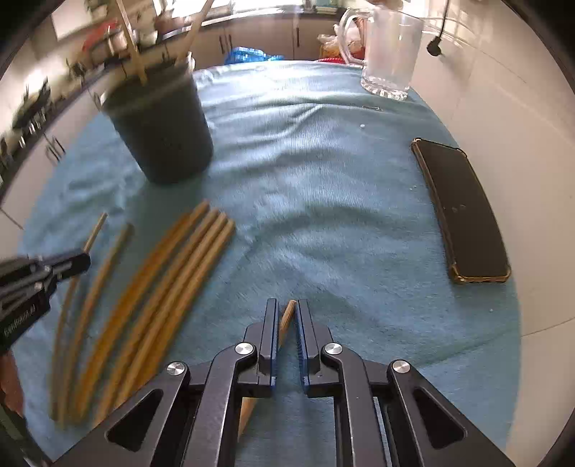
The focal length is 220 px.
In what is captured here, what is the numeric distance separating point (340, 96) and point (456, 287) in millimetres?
261

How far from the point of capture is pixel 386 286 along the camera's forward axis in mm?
133

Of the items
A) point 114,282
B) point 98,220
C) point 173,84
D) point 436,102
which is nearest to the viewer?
point 173,84

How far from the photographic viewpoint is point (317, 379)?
0.062 meters

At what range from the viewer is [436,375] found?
0.102 meters

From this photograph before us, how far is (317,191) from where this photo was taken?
0.548 feet

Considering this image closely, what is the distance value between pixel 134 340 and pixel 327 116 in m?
0.276

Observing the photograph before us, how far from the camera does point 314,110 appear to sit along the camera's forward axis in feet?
0.712

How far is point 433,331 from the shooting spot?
11.6 cm

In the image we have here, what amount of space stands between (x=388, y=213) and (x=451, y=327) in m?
0.100

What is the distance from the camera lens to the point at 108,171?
20.2cm

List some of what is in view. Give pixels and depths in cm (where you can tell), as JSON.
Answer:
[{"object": "separate chopstick", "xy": [288, 316], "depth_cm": 12.6}, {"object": "glass mug", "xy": [392, 54]}, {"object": "black phone", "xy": [464, 212], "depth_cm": 14.6}]

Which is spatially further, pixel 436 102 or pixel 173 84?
pixel 436 102

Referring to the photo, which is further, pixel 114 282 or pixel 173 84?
pixel 114 282

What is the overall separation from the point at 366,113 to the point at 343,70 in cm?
17.1

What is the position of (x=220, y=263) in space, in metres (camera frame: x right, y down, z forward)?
(-0.043, 0.010, 0.145)

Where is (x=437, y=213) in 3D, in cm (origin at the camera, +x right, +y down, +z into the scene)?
(13.1, -3.0, 15.3)

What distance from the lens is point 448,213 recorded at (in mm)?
147
